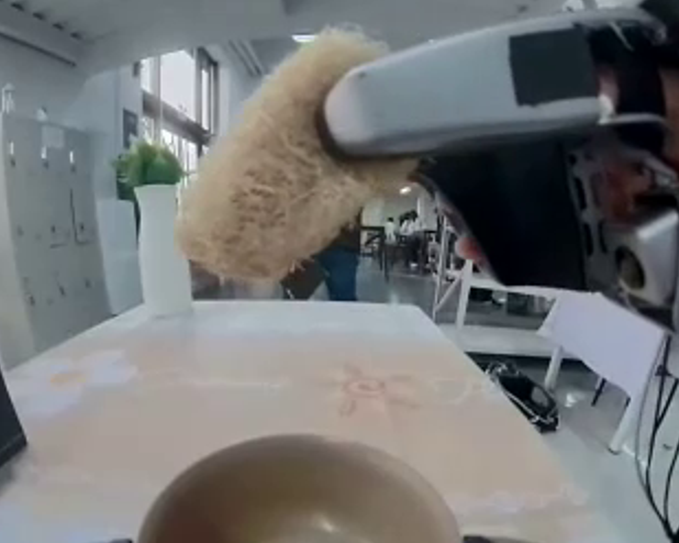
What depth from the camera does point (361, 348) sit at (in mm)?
404

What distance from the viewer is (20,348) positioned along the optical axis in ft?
5.29

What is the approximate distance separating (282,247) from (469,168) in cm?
8.3

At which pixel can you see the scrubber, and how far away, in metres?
(264, 183), 0.121 metres

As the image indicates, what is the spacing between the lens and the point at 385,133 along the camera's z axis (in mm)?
118

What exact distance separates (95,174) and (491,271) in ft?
10.34

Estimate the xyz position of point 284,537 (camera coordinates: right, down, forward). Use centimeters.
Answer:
(-2.4, 11.7, 11.3)

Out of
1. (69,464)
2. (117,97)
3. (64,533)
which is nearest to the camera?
(64,533)

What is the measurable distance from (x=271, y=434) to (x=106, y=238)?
3023 millimetres

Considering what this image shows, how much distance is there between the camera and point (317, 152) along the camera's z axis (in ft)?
0.41

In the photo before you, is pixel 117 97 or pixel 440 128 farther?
pixel 117 97

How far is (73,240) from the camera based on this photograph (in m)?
2.10

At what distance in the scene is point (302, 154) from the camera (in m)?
0.12

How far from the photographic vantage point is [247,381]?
299mm

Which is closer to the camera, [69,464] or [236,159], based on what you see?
[236,159]

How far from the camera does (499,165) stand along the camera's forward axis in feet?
0.45

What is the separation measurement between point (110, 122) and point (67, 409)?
4049 millimetres

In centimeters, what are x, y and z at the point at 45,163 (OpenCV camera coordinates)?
(-192.8, -88.9, 183.5)
